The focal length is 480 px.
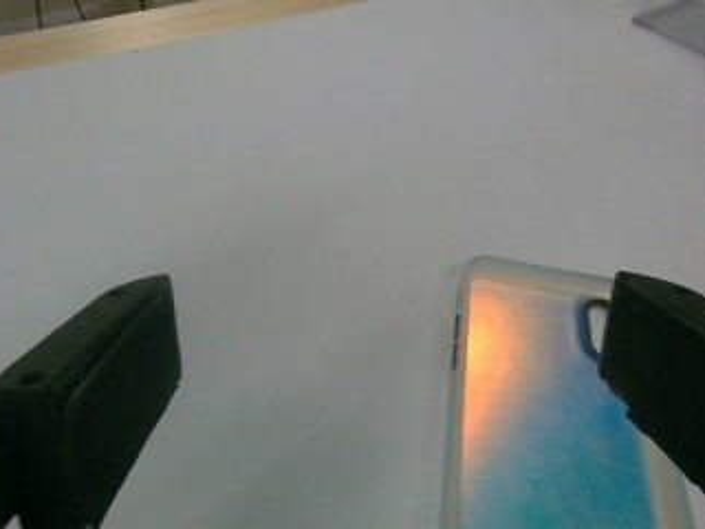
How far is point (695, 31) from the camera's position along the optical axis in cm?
38.5

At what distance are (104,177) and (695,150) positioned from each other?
12.91 inches

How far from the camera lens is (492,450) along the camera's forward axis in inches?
6.44

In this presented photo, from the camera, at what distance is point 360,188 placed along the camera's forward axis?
23.9 cm

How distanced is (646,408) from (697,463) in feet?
0.037

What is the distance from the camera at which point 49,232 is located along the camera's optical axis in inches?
8.05

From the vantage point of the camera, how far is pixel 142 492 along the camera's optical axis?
0.146 m

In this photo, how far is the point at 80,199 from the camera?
0.715 feet

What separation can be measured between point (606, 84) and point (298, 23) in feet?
0.712

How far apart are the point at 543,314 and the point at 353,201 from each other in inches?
3.91

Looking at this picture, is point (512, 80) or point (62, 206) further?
point (512, 80)

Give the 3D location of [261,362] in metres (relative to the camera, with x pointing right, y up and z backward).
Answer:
(-0.034, -0.036, -0.176)

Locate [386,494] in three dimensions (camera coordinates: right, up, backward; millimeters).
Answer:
(11, -73, -152)

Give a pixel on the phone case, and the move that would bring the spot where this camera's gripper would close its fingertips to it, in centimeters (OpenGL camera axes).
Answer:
(536,430), offset (5.8, -5.1, -5.6)

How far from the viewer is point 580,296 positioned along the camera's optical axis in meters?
0.208

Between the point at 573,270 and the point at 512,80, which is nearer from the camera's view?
the point at 573,270

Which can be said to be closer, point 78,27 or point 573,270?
point 573,270

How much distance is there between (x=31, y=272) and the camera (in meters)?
0.191
